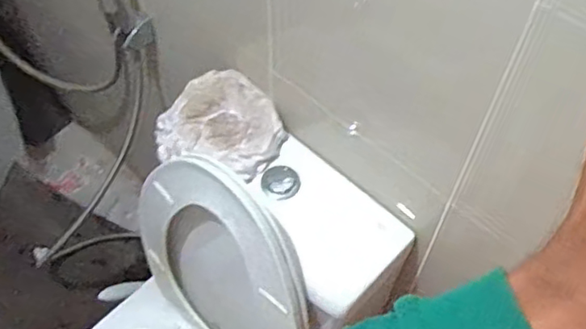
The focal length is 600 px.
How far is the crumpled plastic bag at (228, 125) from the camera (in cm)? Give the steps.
Edges: (154, 132), (287, 132)
True size ≈ 19.3 cm
Size in pixels = 287 - 154 = 133 px
Depth = focal length · true size / size in pixels = 600 · 19.3 / 133 = 87.1 cm
